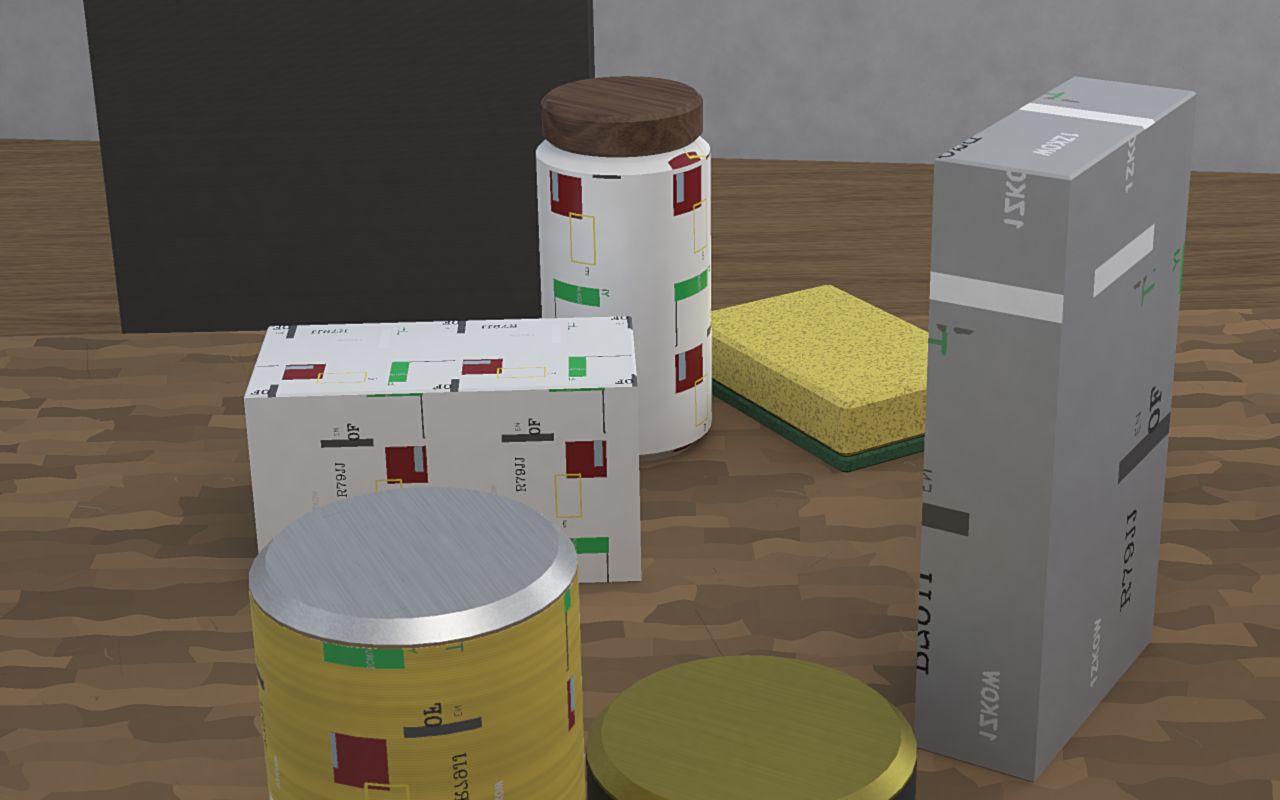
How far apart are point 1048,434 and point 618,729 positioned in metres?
0.134

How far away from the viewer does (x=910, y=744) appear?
1.832 ft

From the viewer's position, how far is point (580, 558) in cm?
70.9

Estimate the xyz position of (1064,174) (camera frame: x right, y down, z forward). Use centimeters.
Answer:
(10.4, -5.5, 53.5)

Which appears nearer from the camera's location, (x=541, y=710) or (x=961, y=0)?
(x=541, y=710)

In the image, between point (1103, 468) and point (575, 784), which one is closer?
point (575, 784)

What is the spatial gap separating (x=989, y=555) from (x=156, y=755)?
0.241 m

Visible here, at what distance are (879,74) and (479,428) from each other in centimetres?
336.7

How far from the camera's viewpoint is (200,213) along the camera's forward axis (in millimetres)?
2082

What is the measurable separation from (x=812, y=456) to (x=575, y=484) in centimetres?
13.4

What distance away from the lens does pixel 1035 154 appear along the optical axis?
55.1 cm

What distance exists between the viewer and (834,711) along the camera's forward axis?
0.569 m

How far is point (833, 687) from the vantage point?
1.905 ft

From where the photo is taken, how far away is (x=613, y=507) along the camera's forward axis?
70.2cm

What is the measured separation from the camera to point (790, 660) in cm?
59.4

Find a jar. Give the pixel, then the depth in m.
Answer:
(634, 237), 0.761 m

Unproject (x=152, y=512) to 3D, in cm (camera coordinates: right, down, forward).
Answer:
(-17.1, 4.0, 76.9)

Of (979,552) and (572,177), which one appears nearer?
(979,552)
